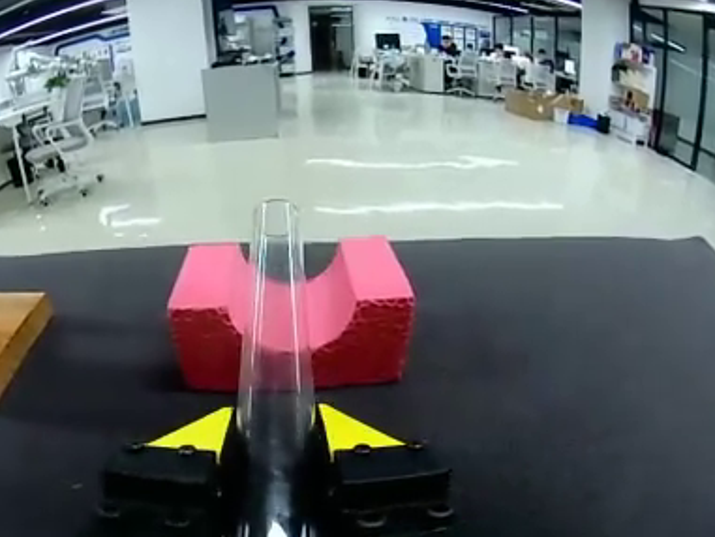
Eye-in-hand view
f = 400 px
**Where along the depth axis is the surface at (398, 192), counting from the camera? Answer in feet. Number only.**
8.1

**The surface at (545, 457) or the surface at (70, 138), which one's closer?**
surface at (545, 457)

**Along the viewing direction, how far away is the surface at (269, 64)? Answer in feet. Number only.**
10.3

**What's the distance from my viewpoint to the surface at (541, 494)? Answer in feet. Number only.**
0.3

